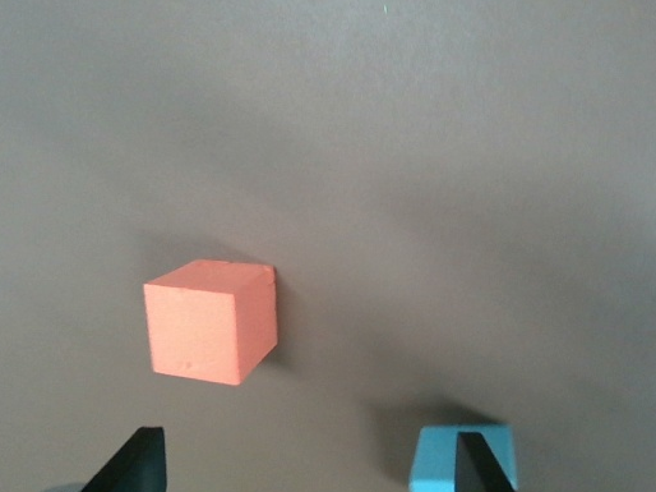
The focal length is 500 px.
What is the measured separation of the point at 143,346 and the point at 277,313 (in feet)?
0.39

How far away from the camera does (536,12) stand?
0.859 feet

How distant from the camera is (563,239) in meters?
0.28

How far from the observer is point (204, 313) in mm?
292

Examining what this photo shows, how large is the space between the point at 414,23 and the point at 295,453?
308 millimetres

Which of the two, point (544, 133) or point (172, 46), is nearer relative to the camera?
point (544, 133)

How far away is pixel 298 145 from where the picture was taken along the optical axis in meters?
0.31

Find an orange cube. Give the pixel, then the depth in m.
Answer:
(211, 323), 0.293 m

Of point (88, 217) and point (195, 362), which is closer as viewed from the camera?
point (195, 362)

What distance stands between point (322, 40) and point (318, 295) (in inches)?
6.28

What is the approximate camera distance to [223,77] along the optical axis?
316 mm

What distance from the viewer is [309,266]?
1.091ft

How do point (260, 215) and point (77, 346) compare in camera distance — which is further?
point (77, 346)

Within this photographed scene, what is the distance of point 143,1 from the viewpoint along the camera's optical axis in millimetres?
318

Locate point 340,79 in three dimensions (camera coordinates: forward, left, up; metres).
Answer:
(0.298, -0.007, 0.098)

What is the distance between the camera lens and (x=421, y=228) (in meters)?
0.31

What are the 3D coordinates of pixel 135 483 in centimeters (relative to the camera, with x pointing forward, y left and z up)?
(12.8, 5.1, -6.3)

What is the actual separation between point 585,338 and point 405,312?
0.365ft
